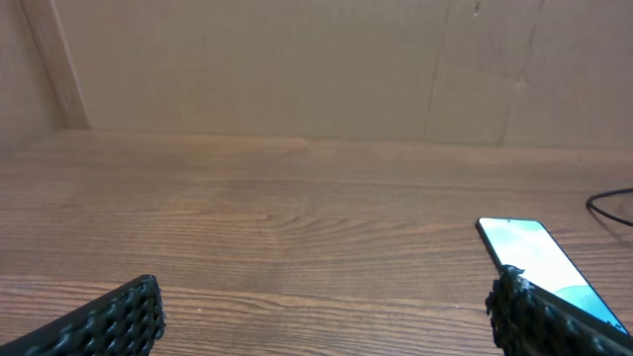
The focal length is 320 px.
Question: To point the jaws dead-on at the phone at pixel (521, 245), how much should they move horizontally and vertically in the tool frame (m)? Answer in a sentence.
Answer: You'd move 0.223m right and 0.146m down.

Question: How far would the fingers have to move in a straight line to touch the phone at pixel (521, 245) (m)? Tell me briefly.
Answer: About 0.339m from the phone at pixel (521, 245).

